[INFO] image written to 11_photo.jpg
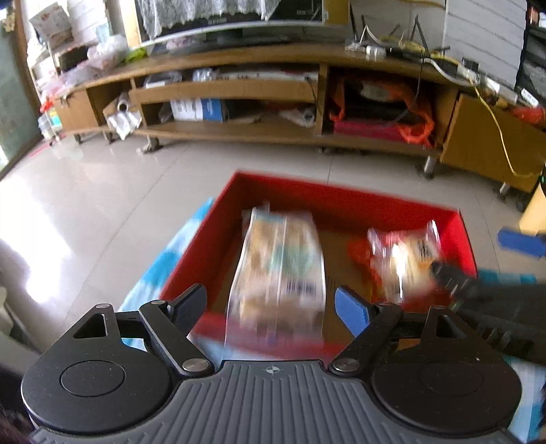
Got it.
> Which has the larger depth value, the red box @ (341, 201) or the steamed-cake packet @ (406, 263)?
The red box.
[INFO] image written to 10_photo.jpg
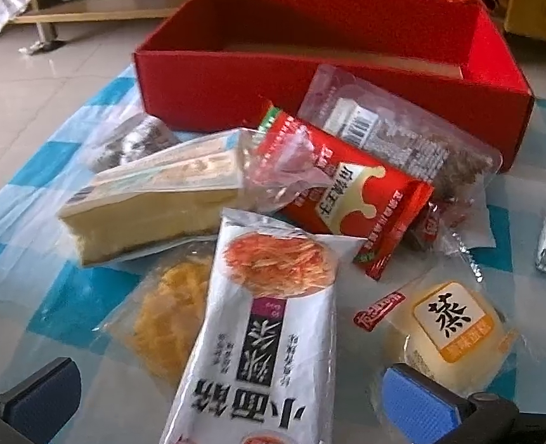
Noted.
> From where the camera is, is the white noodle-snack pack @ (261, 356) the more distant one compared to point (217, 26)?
No.
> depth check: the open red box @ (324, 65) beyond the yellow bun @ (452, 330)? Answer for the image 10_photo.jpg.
Yes.
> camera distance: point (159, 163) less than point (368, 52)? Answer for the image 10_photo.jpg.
Yes.
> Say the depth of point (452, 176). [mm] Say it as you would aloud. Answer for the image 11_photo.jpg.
Eight hundred one millimetres.
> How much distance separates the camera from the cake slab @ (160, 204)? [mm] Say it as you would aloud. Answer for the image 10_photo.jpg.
Two hundred forty-six millimetres.
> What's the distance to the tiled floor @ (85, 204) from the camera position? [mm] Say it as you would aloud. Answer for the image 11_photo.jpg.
Eight hundred twenty-two millimetres.
